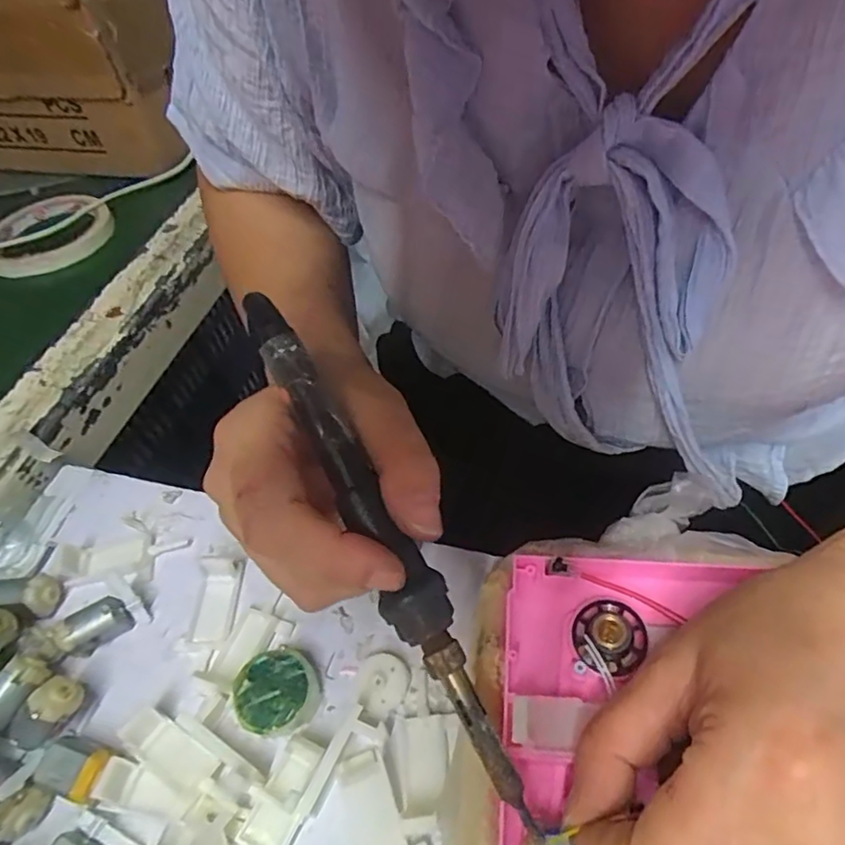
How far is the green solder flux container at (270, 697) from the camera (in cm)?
24.7
